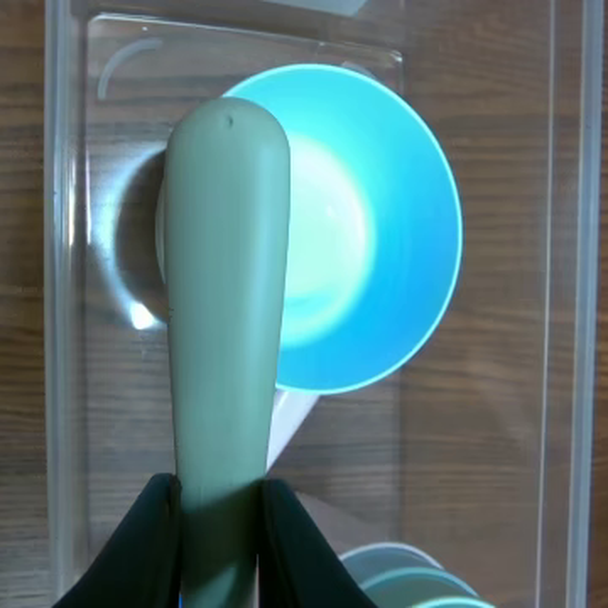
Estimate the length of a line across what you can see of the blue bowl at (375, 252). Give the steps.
Real size ≈ 11.6 cm
Edges: (328, 65), (382, 377)
Size in pixels = √((382 − 328)² + (377 − 65)²) = 317 px
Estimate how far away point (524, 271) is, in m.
0.213
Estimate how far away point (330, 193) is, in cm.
24.7
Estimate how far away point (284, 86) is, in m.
0.199
